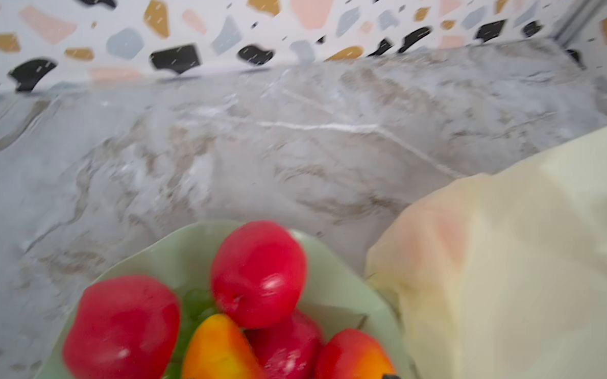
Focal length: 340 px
Q1. What's the depth of pixel (243,373) in this frame? Use inches. Format: JSON
A1. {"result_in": 6.6}

Q2. how far pixel (200,233) from pixel (200,92)
Use inches. Format: JSON
A2. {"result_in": 8.1}

Q3. What's the depth to pixel (200,233)? Use inches. Format: JSON
A3. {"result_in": 9.5}

Q4. Tell me which of pixel (148,137) and pixel (105,375) is more distant from the lens. Format: JSON
A4. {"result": "pixel (148,137)"}

